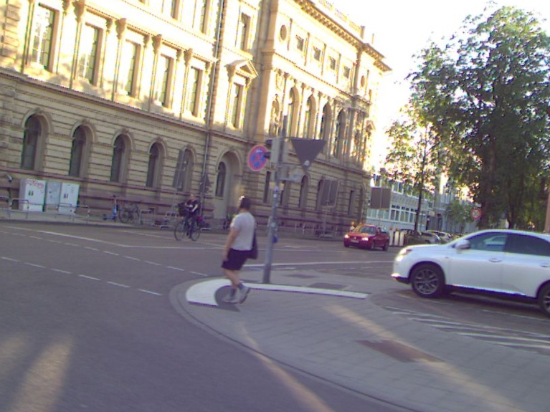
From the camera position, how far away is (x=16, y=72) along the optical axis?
103 feet

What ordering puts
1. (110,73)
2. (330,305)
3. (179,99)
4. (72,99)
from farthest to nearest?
(179,99)
(110,73)
(72,99)
(330,305)

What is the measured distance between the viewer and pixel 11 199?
3160 centimetres

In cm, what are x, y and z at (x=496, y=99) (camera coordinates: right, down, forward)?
(1181, -546, 3755)

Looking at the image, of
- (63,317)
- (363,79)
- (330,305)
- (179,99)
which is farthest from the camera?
(363,79)

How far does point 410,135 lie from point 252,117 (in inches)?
814

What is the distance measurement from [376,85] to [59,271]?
5835cm

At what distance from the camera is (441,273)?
15.5m

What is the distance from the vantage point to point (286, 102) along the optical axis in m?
51.0

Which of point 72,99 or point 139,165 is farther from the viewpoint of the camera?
point 139,165

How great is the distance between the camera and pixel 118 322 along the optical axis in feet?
29.2

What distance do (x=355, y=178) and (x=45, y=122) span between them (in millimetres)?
35235

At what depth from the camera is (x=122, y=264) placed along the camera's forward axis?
54.4 feet

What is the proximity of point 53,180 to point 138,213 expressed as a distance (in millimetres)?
4258

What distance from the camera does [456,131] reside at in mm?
40647

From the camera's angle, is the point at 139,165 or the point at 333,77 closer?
the point at 139,165

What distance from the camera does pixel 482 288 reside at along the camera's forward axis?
15.0 metres

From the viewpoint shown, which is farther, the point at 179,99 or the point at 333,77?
the point at 333,77

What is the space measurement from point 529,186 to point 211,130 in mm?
21636

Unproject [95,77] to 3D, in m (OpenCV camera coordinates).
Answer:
(-9.12, -6.25, 36.08)

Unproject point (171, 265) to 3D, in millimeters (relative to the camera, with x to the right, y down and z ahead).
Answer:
(-2606, 1464, 17979)

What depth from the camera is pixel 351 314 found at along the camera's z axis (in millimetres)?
11807

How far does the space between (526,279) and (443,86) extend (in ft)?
86.7
